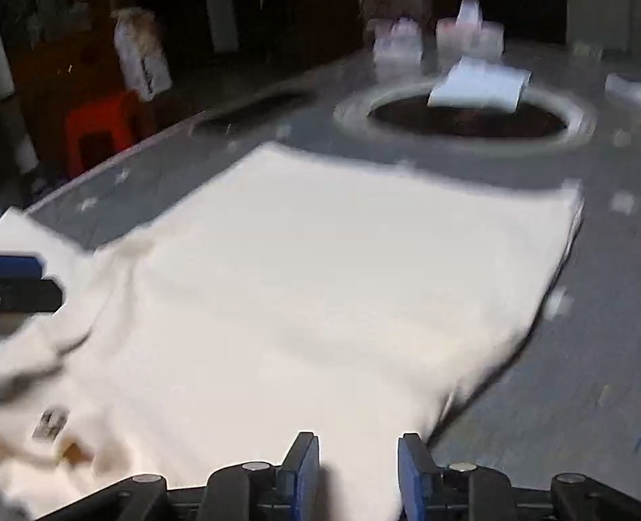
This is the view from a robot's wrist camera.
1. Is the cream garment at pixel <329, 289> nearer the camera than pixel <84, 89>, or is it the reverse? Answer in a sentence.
The nearer to the camera, of the cream garment at pixel <329, 289> and pixel <84, 89>, is the cream garment at pixel <329, 289>.
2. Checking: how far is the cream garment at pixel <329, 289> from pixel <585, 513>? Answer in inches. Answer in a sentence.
The 3D distance between the cream garment at pixel <329, 289> and pixel <585, 513> comes to 8.7 inches.
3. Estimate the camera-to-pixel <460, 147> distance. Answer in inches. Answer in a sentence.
The distance between the lens and pixel <460, 147> is 18.4 inches.
